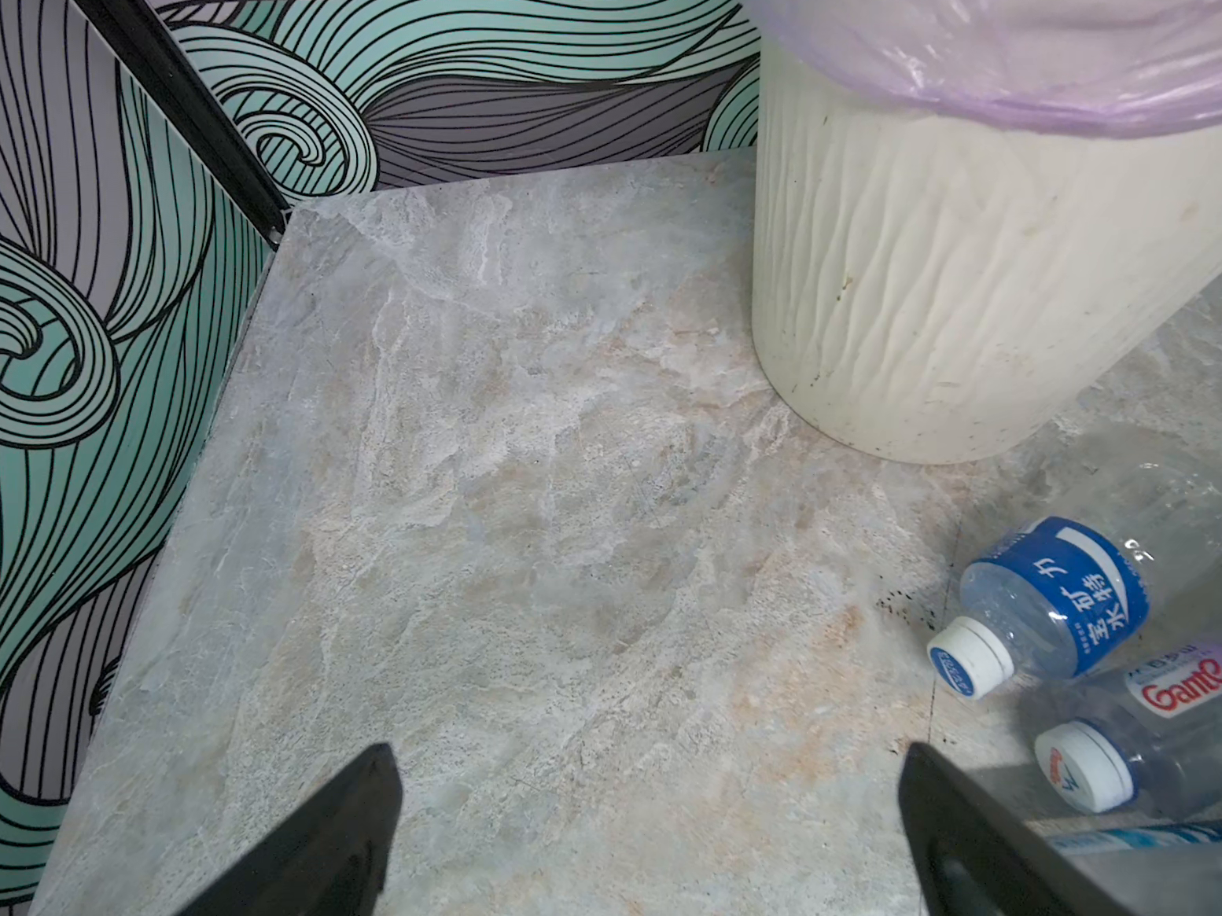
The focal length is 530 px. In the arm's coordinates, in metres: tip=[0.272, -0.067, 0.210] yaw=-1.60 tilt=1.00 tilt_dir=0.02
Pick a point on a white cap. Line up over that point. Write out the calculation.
White cap: at (975, 656)
Going straight down, the gripper lands at: (677, 787)
Error right in the image ≈ 0.142 m
Error up in the image ≈ 0.047 m
Image right, in the arm's axes = (cos(yaw), sin(yaw)) = (cos(-1.60), sin(-1.60)) = (-0.029, -1.000)
Image up, in the arm's axes = (-sin(yaw), cos(yaw)) = (1.000, -0.029)
Move = error right × image right + error up × image up = 0.142 × (-0.029, -1.000) + 0.047 × (1.000, -0.029) = (0.043, -0.143) m
New position = tip + move = (0.272, -0.067) + (0.043, -0.143) = (0.315, -0.210) m
Length of the move = √(0.043² + (-0.143)²) = 0.149 m
Already lined up (within 0.02 m)? 0.149 ≥ 0.02, so no
